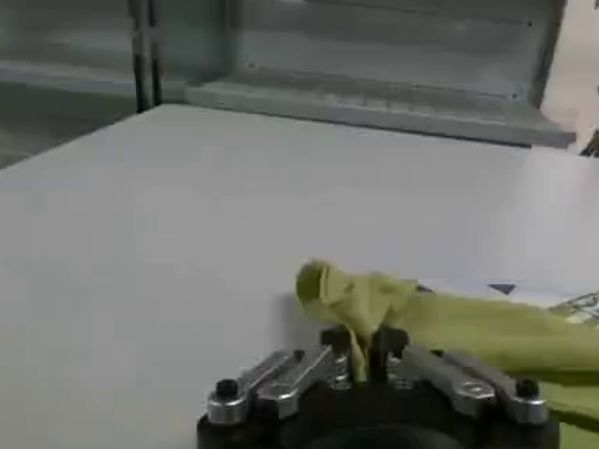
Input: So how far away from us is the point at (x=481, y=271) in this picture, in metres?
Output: 0.291m
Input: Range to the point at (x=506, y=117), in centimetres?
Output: 107.0cm
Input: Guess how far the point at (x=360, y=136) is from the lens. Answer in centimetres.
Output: 57.9cm
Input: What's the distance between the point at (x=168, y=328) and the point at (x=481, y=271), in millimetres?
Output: 196mm
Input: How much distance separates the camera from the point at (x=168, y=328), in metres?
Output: 0.226m
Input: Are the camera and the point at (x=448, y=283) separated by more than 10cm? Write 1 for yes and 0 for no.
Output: 1
